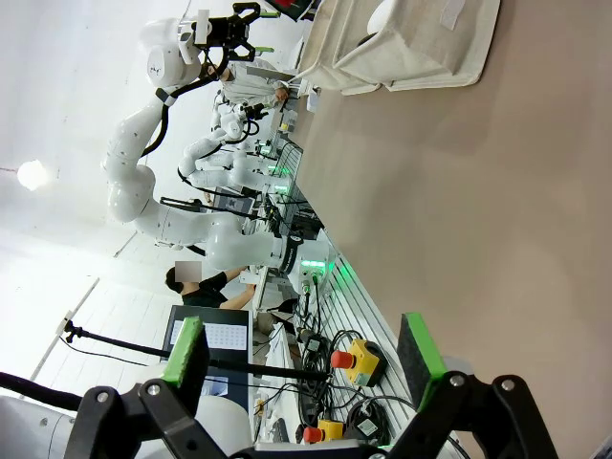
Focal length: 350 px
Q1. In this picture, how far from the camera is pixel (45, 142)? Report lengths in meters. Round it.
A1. 3.64 meters

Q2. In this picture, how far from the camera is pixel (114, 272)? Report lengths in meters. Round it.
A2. 3.98 meters

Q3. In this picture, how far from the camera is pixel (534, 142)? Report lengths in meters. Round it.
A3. 0.26 meters

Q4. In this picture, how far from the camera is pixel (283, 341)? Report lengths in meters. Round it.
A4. 1.31 meters

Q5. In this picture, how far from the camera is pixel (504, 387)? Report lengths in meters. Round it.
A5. 0.09 meters

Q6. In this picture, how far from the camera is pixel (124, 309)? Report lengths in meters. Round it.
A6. 3.55 meters

